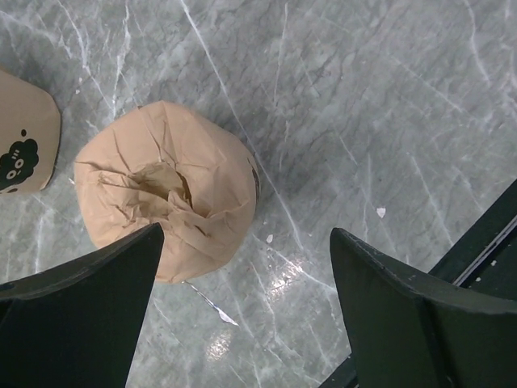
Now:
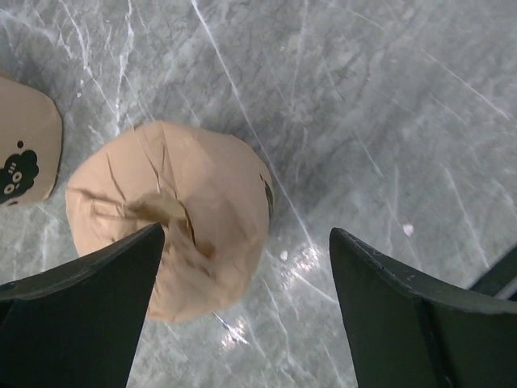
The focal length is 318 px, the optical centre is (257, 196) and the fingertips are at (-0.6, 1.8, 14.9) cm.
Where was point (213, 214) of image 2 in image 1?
[209, 180]
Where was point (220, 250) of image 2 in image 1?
[216, 210]
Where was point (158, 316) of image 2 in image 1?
[158, 278]
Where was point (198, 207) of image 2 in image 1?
[195, 174]
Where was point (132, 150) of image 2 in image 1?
[136, 127]
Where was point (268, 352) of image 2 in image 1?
[256, 333]
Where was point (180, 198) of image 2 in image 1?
[179, 168]
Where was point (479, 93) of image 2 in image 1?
[437, 90]
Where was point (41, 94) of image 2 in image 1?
[41, 91]
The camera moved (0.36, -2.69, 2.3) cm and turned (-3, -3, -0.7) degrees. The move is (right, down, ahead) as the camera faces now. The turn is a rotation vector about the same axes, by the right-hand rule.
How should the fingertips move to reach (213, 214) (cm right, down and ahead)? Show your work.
Same point in image 1: (209, 180)
Lens distortion: small
Without the rotation = (209, 180) rotated by (3, 3, 0.7) degrees = (226, 163)
Shift in y = 163 - 214 = -51 px
Pixels from centre = 163 - 196 = -33 px
Depth = (focal length * move down - pixels from centre * move ahead) / shift = (318 * (-2.69) - (-33) * 2.3) / (-51) = (-855.42 - (-75.9)) / (-51) = -779.52 / (-51) = 15.3 cm
Right of the camera = (x - centre x) * depth / focal length = (213 - 257) * 15.3 / 318 = -2.1 cm
Down from the camera = (y - centre y) * depth / focal length = (214 - 196) * 15.3 / 318 = 0.9 cm
Offset = (right, down, depth) - fingertips = (-2.1, 0.9, 15.3) - (-0.6, 1.8, 14.9) = (-1.5, -0.9, 0.4) cm
Is that point where the fingertips would close? maybe
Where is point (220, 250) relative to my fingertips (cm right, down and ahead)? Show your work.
Same point in image 1: (216, 210)
Lens distortion: small
Without the rotation = (216, 210) rotated by (3, 3, 0.7) degrees = (233, 193)
Shift in y = 193 - 250 = -57 px
Pixels from centre = 193 - 196 = -3 px
Depth = (focal length * move down - pixels from centre * move ahead) / shift = (318 * (-2.69) - (-3) * 2.3) / (-57) = (-855.42 - (-6.9)) / (-57) = -848.52 / (-57) = 14.9 cm
Right of the camera = (x - centre x) * depth / focal length = (220 - 257) * 14.9 / 318 = -1.7 cm
Down from the camera = (y - centre y) * depth / focal length = (250 - 196) * 14.9 / 318 = 2.5 cm
Offset = (right, down, depth) - fingertips = (-1.7, 2.5, 14.9) - (-0.6, 1.8, 14.9) = (-1.1, 0.7, 0.0) cm
Is that point where the fingertips would close? yes
